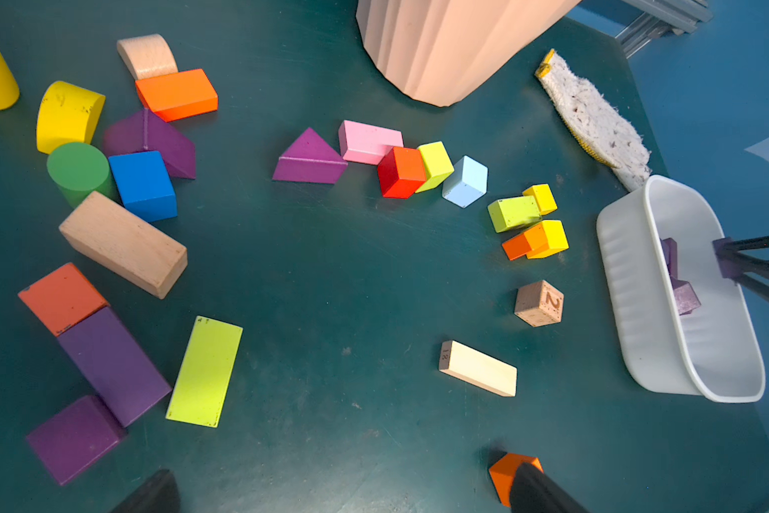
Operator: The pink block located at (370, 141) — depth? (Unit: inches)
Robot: 12in.
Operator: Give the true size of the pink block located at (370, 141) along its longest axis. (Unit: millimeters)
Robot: Around 49mm long.
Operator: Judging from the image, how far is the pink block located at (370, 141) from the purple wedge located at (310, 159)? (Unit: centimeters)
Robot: Estimated: 7cm.
